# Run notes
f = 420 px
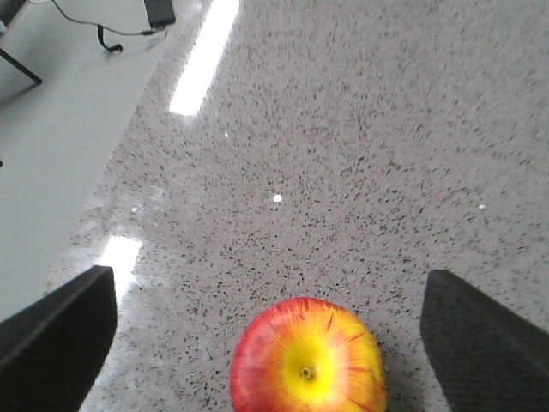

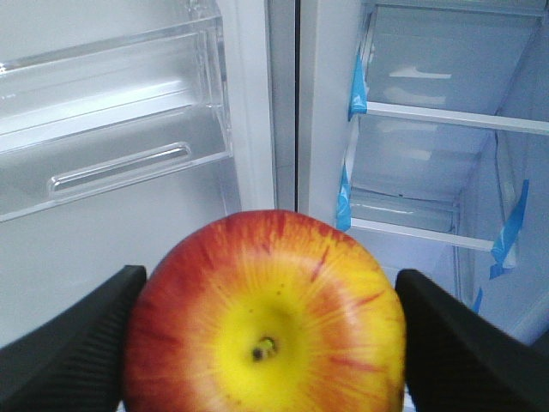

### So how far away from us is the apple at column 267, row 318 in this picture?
about 95 millimeters

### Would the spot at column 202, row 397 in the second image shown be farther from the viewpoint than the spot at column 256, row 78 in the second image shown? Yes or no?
no

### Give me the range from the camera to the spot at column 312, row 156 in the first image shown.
about 311 millimeters

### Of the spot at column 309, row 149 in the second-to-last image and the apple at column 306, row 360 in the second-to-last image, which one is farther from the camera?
the spot at column 309, row 149 in the second-to-last image

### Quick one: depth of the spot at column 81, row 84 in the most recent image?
about 267 millimeters

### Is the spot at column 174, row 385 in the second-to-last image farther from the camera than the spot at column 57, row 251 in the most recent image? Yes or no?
no

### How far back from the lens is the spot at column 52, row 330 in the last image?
about 83 millimeters

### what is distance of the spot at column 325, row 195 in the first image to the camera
about 295 millimeters

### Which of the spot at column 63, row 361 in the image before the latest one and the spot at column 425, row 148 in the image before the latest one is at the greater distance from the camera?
the spot at column 425, row 148 in the image before the latest one

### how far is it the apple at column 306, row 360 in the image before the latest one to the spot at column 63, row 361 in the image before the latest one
about 118 millimeters

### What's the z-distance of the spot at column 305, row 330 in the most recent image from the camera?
about 94 millimeters

